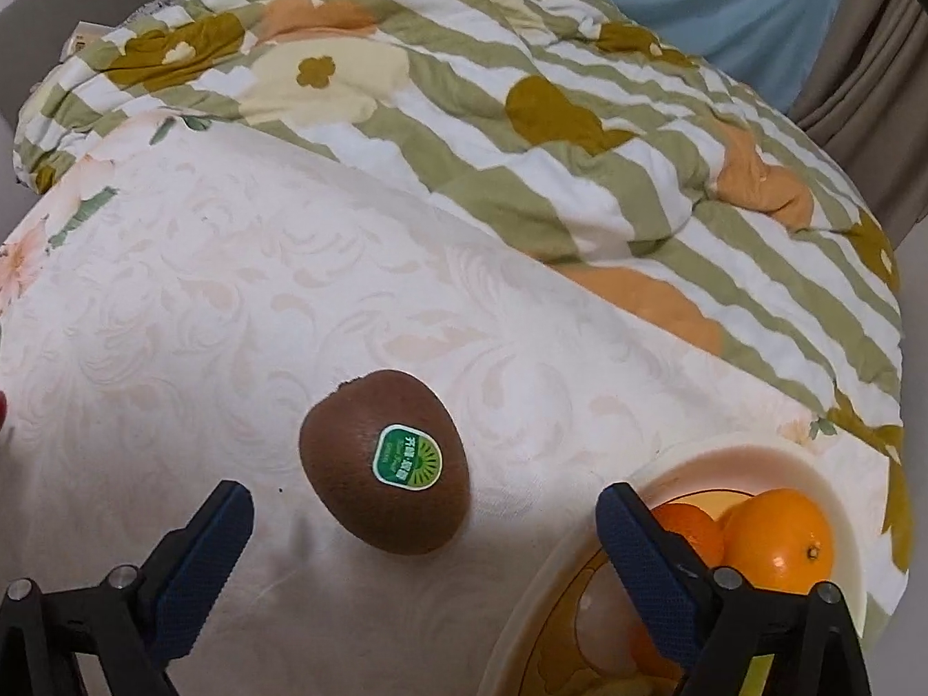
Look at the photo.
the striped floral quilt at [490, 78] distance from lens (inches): 19.0
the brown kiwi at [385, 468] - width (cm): 5.0
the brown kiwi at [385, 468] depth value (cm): 12.1
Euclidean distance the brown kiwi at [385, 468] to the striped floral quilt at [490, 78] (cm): 57.4
